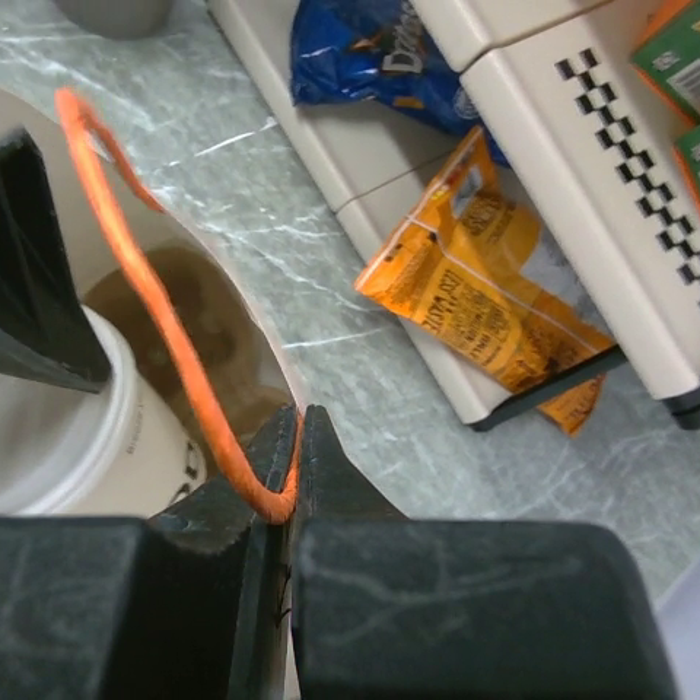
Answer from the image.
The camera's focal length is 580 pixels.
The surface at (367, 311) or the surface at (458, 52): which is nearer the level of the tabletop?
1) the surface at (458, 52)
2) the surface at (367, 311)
2
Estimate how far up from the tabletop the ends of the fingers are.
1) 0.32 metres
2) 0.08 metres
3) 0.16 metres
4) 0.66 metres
1
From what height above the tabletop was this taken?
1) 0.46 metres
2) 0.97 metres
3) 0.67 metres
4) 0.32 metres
1
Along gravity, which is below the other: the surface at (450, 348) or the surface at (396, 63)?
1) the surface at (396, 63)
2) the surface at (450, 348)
2
